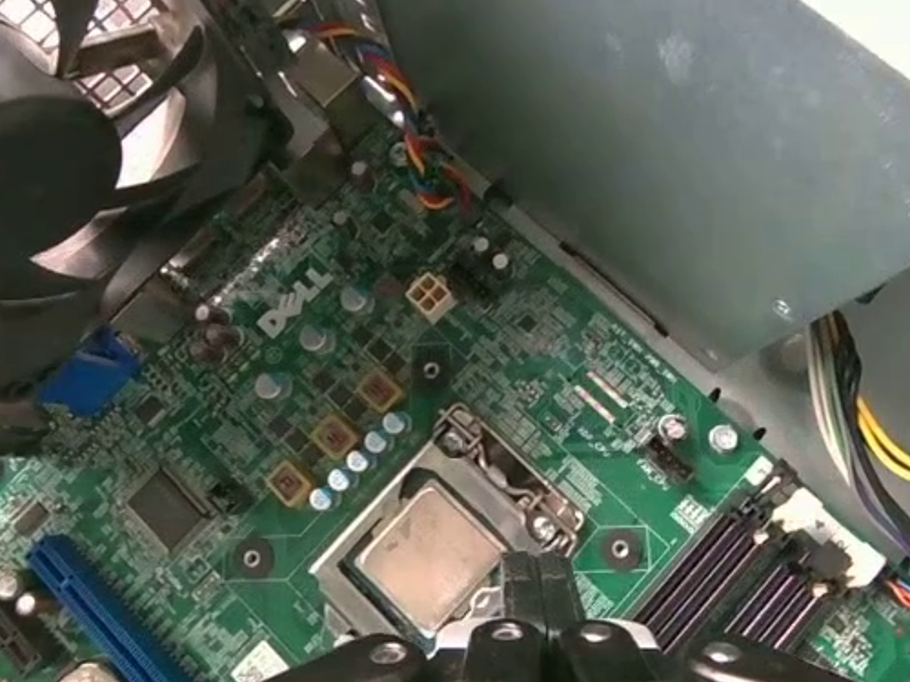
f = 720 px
Operator: If they were matching objects, which would take up fewer pixels in this wrist-camera shot, the black bladed fan or the cpu?
Robot: the cpu
Operator: Which direction should a lid resting on the cpu be shifted in the image to cover the black bladed fan instead, right or left?
Robot: left
Operator: If someone meant to list the black bladed fan and the cpu from left to right but mistakenly went right to left, which would they name first, the cpu or the black bladed fan?
Robot: the cpu
Operator: With pixel rows counted downward from the top edge, which has the smaller row number, the black bladed fan or the cpu?
Robot: the black bladed fan
Operator: Turn the image a quarter turn counterclockwise. Which of the cpu or the black bladed fan would then be further right?
Robot: the cpu
